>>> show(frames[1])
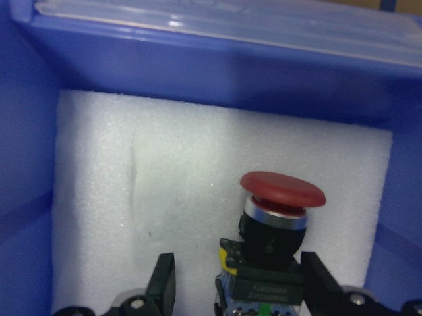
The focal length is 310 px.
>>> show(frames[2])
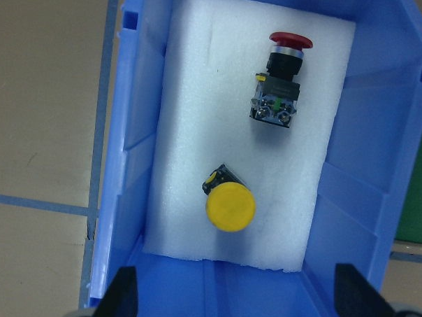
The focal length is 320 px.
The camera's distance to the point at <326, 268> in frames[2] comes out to 11.4 inches.
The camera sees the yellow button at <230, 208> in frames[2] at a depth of 9.7 inches.
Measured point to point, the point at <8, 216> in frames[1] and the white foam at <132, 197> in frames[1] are 2.1 inches apart.
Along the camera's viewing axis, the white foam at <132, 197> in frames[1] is 6.1 inches out.
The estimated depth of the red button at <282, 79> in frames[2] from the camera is 11.0 inches.
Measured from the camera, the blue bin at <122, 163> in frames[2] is 8.4 inches away.
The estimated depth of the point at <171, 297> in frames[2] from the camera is 11.0 inches.
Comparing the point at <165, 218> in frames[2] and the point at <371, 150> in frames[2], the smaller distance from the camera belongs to the point at <371, 150> in frames[2].
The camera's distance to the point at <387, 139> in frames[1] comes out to 6.4 inches.
